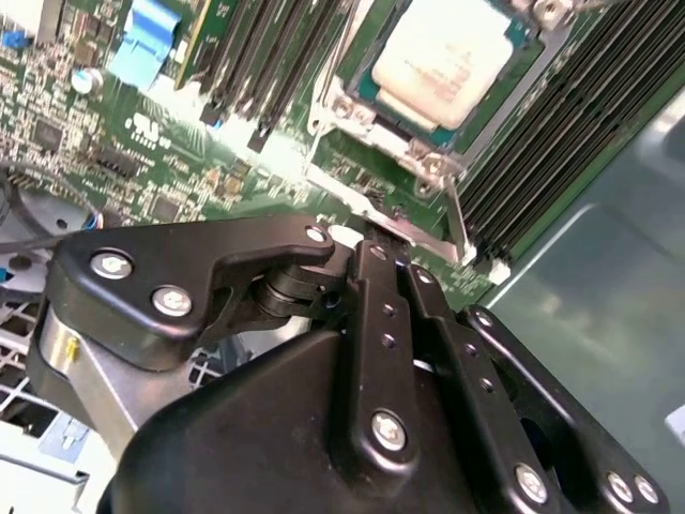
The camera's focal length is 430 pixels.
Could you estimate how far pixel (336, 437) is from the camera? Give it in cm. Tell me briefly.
The camera is 6.3 cm from pixel (336, 437).
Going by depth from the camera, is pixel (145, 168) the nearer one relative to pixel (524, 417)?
no
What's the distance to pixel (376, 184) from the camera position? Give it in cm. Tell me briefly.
It's roughly 19.6 cm from the lens.
